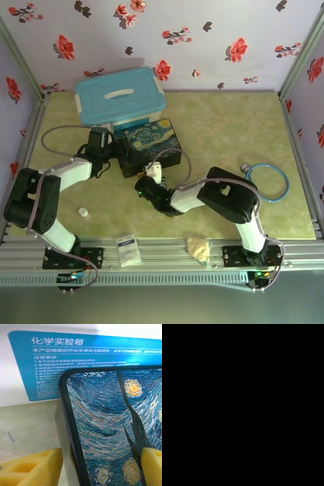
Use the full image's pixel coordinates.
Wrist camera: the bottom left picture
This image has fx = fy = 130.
1. Please estimate how far the painted box at <103, 422> lies ahead of the gripper tips along its pointing axis. Answer in cm.
0.6
2. What's the tool-frame vertical offset between the gripper's line and the painted box at <103, 422>, in cm? Count up as positive.
1.7
